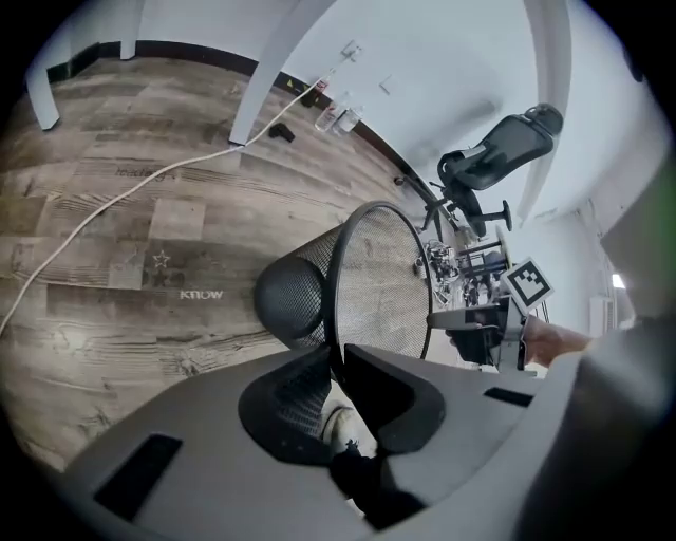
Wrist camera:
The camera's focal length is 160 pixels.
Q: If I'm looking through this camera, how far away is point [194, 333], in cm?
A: Maybe 23.8 centimeters.
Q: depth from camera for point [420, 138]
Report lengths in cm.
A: I'd estimate 90.5 centimeters.
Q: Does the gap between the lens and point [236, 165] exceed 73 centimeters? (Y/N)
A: N
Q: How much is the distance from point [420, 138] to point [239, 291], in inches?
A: I'd say 56.7 inches.
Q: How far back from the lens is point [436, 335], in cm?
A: 97.6 centimeters, roughly.
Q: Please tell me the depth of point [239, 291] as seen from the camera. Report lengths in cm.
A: 31.5 centimeters, roughly.
